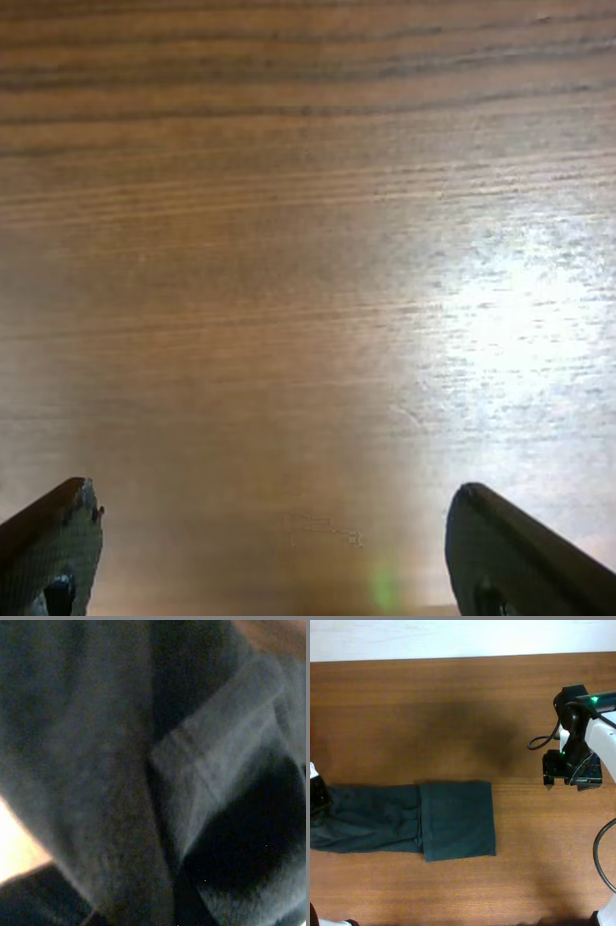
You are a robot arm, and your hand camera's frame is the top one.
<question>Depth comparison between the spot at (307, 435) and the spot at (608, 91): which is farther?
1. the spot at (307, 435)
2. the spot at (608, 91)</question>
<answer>1.</answer>
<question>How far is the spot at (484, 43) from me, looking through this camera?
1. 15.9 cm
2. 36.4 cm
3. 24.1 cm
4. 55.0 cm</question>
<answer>1.</answer>
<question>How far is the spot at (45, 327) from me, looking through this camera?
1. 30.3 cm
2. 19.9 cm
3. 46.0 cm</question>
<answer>2.</answer>
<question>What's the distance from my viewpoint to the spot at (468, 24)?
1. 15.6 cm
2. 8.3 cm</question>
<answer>1.</answer>
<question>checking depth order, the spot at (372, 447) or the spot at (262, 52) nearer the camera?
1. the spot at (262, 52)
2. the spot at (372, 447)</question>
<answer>1.</answer>
